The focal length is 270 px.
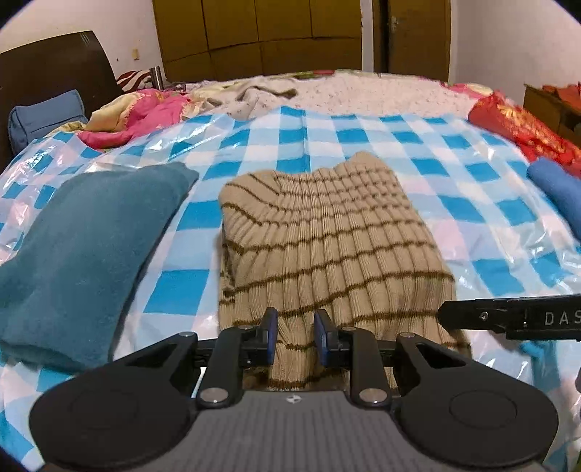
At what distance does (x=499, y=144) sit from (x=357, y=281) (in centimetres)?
53.8

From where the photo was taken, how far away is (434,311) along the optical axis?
16.5cm

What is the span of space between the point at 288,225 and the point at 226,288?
2.70 inches

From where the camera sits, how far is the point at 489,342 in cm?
17.2

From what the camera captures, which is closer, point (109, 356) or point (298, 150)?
point (109, 356)

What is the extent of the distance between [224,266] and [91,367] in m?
0.143

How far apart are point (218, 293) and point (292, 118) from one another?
426 mm

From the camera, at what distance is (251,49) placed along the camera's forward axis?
1.723 m

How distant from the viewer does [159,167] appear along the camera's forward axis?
1.064 ft

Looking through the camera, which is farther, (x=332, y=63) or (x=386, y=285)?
(x=332, y=63)

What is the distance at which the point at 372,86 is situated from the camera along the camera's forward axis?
32.72 inches

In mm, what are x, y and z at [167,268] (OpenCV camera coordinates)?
(-130, 17, 262)

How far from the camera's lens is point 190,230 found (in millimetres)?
301

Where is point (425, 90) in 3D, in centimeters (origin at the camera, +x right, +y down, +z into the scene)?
(48.9, -59.5, 77.9)

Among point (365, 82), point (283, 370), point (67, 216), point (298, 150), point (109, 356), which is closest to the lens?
point (283, 370)

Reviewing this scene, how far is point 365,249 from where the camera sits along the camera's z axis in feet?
0.604

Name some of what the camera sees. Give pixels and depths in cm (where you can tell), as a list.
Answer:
- folded teal garment [83, 247]: 18.9 cm
- blue pillow [43, 116]
- blue-and-white checked plastic sheet [417, 145]: 44.0 cm
- blue cloth [559, 188]
- dark headboard [51, 65]

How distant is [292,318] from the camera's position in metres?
0.168
